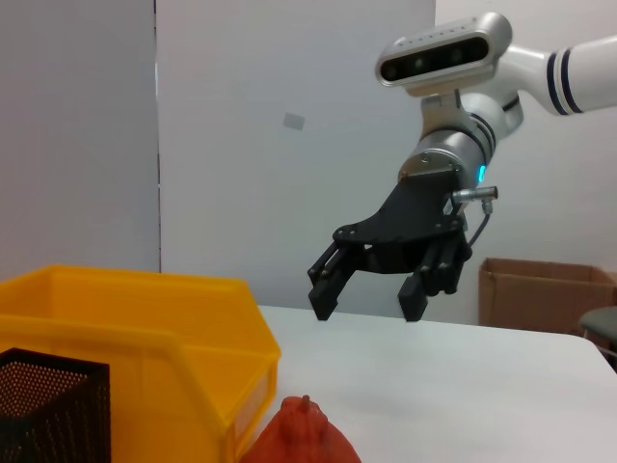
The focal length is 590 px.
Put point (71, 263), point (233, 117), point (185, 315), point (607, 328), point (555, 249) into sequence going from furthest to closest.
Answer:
1. point (555, 249)
2. point (607, 328)
3. point (233, 117)
4. point (71, 263)
5. point (185, 315)

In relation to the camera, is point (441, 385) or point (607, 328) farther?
point (607, 328)

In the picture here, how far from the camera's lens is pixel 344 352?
67.0 cm

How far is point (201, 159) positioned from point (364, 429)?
1.653 feet

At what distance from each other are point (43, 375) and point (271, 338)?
18.9 centimetres

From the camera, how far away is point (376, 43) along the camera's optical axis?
2.801ft

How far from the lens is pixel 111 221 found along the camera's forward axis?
750 millimetres

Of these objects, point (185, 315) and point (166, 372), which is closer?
point (166, 372)

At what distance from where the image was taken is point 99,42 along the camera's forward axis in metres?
0.70

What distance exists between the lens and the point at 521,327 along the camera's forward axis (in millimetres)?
2403

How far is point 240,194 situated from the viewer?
0.88 meters

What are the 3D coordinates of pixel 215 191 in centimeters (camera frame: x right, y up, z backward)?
(-12.9, 6.4, -87.9)

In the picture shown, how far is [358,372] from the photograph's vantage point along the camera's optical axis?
0.62 metres

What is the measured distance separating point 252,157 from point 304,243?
5.99 inches

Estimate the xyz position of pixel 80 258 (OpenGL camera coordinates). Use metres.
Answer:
(-0.258, -0.029, -0.689)

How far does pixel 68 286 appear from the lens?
526 mm

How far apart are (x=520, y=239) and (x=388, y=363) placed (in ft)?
7.14
